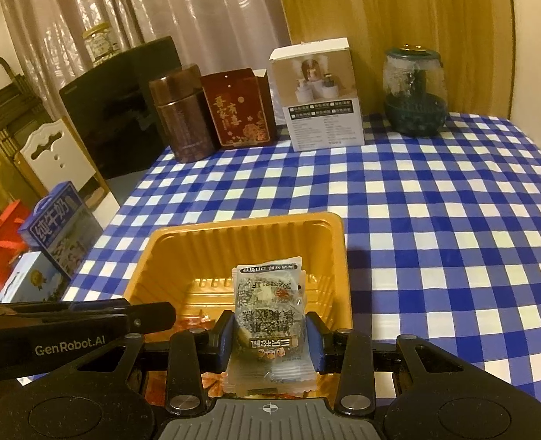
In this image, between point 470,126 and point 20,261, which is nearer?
point 470,126

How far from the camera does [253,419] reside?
49 mm

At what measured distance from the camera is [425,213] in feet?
1.112

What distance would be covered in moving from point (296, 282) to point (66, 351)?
0.385 ft

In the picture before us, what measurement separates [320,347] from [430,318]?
19.9 cm

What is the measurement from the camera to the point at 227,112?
21.06 inches

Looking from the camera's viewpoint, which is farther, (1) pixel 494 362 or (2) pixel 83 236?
(2) pixel 83 236

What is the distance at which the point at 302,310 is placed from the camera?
0.137m

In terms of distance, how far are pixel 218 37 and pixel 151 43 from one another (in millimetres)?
656

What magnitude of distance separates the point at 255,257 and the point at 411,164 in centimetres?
29.5

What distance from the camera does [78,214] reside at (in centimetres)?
79.4

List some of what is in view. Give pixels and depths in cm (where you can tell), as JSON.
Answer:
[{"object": "glass jar", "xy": [414, 91]}, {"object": "brown canister", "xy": [182, 111], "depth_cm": 53.2}, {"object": "white box", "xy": [320, 95], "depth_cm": 45.2}]

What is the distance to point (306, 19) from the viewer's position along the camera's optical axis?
473mm

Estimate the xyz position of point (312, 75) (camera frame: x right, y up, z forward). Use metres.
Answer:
(0.068, 0.235, 0.429)

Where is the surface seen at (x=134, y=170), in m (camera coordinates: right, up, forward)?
(-0.437, 0.168, 0.865)

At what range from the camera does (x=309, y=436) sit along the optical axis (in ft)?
0.143

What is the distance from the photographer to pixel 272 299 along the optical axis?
0.463 ft

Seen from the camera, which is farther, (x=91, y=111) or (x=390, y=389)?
(x=91, y=111)
